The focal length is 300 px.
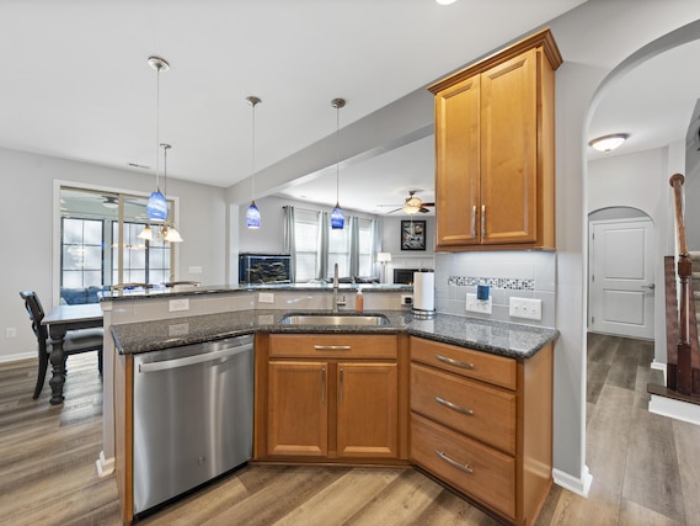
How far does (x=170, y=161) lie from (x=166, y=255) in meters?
1.75

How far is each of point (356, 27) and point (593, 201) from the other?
4640 mm

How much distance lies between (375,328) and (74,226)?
16.9 ft

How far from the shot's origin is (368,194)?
256 inches

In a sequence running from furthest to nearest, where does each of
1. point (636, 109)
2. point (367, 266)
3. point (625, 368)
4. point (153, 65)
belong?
point (367, 266) → point (625, 368) → point (636, 109) → point (153, 65)

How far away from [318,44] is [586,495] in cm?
313

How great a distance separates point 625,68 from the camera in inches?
67.8

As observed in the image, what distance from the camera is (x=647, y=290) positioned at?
5089 millimetres

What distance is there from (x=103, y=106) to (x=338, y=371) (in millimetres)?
3234

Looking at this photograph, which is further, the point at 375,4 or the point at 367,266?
the point at 367,266

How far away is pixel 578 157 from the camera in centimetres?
176

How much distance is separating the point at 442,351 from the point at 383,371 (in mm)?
392

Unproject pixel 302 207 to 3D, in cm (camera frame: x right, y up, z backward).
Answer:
(-115, 129, -706)

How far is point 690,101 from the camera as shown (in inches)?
119

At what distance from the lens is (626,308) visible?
17.4ft

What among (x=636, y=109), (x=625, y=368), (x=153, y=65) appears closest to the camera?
(x=153, y=65)

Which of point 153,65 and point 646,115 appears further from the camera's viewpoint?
point 646,115

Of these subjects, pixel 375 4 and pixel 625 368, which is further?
pixel 625 368

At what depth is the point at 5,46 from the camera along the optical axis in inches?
76.8

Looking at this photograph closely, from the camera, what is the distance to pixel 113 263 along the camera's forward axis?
15.8ft

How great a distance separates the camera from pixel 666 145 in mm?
4127

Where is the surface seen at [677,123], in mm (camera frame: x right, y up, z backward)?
(3537, 1511, -3493)

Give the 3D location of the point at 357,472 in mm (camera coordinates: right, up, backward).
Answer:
(37, -1287, -1877)
